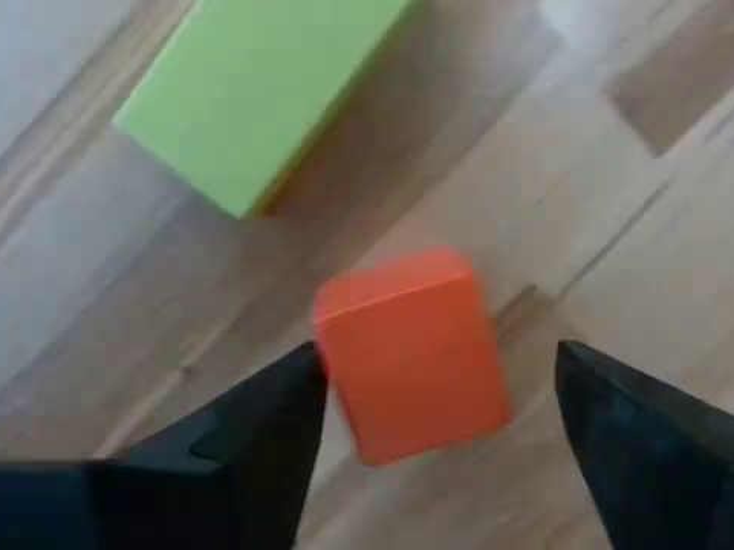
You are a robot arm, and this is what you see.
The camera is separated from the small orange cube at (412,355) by 0.084 m.
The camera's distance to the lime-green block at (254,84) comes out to 0.089 m.
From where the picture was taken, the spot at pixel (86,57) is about 0.101 m away.
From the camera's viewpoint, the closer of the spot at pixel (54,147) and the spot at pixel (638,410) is the spot at pixel (638,410).
